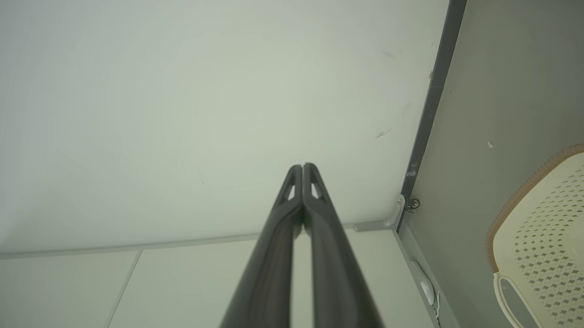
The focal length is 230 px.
Looking through the camera, the spot at pixel (303,67) is about 0.62 m away.
The spot at pixel (202,177) has a depth from the camera of 0.83 m.
The spot at pixel (243,144) lies at a distance from the spot at pixel (91,290) of about 0.89 m.
The segment joining the spot at pixel (303,67) and the spot at pixel (446,265) has a length of 0.81 m.
The distance from the camera to the spot at pixel (91,290) is 0.88 m.
Comparing the spot at pixel (392,211) with the spot at pixel (446,156), the nearer to the camera is the spot at pixel (446,156).
From the spot at pixel (202,177) to the spot at pixel (446,156) it is 0.83 m.
